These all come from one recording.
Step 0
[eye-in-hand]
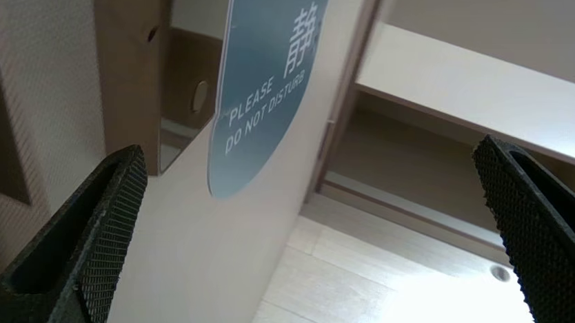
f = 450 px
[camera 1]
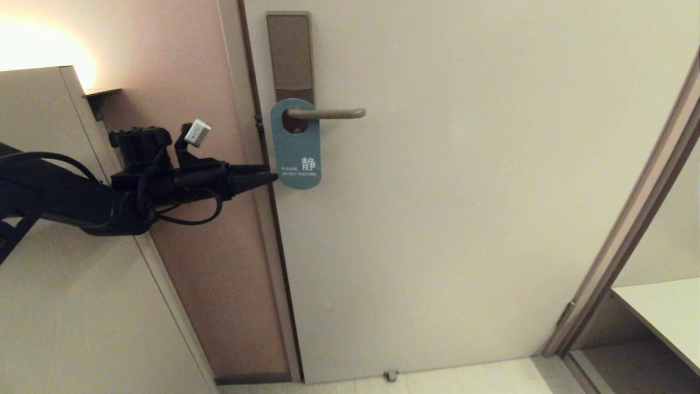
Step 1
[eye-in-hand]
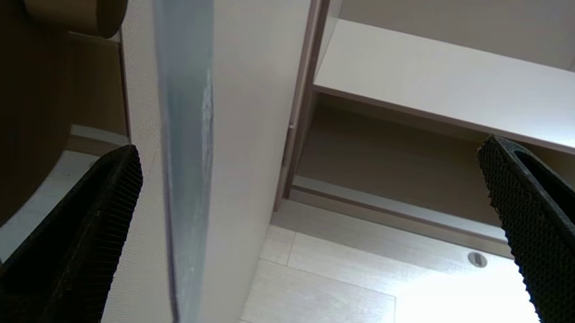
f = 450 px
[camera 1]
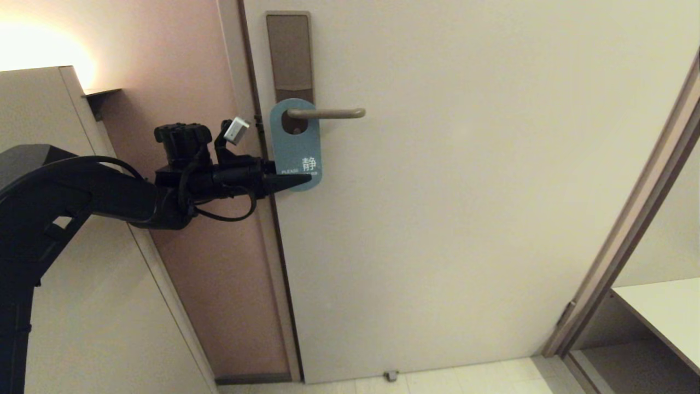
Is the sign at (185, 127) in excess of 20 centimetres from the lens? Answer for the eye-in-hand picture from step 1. yes
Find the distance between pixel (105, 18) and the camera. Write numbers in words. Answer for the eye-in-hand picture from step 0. thirteen centimetres
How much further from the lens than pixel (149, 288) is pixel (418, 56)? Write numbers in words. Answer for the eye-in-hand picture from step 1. one hundred six centimetres
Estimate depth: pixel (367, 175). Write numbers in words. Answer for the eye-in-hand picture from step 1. one hundred forty-two centimetres
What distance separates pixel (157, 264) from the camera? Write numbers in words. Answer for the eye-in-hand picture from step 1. thirty centimetres
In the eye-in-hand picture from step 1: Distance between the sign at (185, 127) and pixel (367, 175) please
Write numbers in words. one hundred eighteen centimetres
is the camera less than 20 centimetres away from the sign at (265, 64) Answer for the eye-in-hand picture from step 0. yes
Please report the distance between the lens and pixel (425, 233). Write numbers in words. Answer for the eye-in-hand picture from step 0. one hundred thirty-six centimetres
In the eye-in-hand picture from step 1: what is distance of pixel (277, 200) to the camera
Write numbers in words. one hundred twenty-eight centimetres
